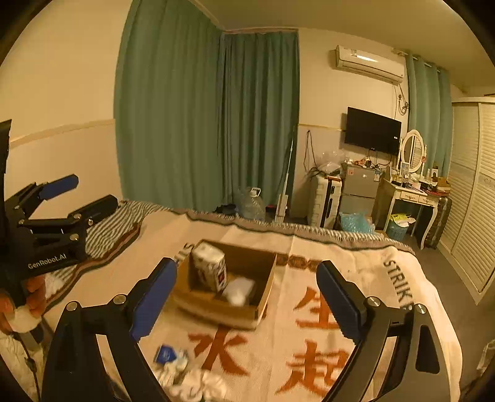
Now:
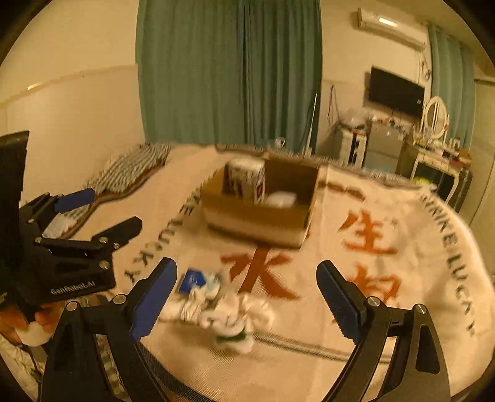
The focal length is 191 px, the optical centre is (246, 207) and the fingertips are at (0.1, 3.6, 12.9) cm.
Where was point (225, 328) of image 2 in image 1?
[189, 398]
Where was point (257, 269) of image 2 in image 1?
[217, 349]
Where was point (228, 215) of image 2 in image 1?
[192, 305]
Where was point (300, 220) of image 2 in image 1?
[251, 315]
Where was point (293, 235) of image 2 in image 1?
[247, 322]
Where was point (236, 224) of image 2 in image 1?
[200, 311]
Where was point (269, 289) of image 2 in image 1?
[225, 366]
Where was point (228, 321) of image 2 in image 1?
[192, 392]
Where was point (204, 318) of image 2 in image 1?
[173, 389]
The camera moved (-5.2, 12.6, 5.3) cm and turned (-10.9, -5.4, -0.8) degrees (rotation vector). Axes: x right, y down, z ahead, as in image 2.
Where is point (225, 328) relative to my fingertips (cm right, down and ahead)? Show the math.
Match in image 1: (189, 398)
Lens distortion: too large to triangulate
Depth by eye ~ 19.7 cm
Right of the camera ~ -2.5 cm
Down from the camera ~ 14.7 cm
Offset = (right, down, depth) - fingertips = (-2.5, 14.7, 19.7) - (0.1, 3.6, 12.9) = (-2.6, 11.1, 6.8) cm
Between the fingers? no
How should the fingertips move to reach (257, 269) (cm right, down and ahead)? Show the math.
Match in image 1: (217, 349)
Lens distortion: too large to triangulate
Depth by eye ~ 33.1 cm
Right of the camera ~ 2.0 cm
Down from the camera ~ 11.2 cm
Offset = (right, down, depth) - fingertips = (2.0, 11.2, 33.1) - (0.1, 3.6, 12.9) = (1.9, 7.6, 20.2) cm
Between the fingers? no
